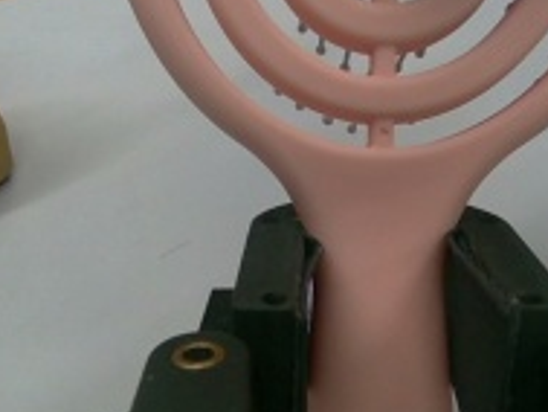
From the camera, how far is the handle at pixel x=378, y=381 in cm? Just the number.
8.1
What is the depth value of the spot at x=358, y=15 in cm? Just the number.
8.0
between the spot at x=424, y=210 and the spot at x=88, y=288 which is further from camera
spot at x=88, y=288
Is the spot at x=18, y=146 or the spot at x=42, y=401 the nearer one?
spot at x=42, y=401
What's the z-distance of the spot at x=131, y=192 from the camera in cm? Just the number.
24.8
